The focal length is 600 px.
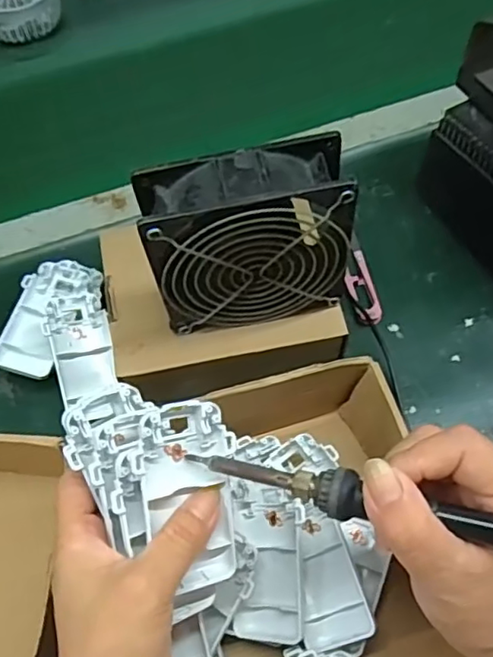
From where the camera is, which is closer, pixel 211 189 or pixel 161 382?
pixel 211 189

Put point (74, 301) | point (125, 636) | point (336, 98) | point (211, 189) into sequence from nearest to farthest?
1. point (125, 636)
2. point (211, 189)
3. point (74, 301)
4. point (336, 98)

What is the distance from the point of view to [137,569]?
0.833 feet

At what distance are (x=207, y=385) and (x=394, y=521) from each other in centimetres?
20.9

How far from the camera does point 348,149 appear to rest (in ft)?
1.870

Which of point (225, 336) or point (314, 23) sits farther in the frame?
point (314, 23)

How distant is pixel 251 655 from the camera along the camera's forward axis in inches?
14.05

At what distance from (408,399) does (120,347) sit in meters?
0.215

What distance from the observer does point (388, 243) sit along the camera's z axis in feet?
1.699

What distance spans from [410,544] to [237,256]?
192mm

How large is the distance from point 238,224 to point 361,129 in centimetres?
30.4

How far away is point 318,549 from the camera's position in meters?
0.354

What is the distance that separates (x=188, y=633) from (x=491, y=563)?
0.596ft

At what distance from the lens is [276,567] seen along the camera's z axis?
0.351 metres

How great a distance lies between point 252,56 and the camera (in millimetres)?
656

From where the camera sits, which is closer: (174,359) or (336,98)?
(174,359)

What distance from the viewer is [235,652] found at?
35.7cm

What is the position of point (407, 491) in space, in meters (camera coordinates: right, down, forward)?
(0.065, 0.066, 0.238)

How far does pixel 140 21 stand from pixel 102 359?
43.9cm

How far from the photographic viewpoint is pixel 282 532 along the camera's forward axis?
0.352 meters

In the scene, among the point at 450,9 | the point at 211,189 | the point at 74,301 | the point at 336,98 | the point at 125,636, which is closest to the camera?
the point at 125,636

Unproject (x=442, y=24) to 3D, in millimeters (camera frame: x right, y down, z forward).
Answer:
(184, -284, 594)

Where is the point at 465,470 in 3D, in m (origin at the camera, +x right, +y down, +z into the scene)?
(0.091, 0.059, 0.244)
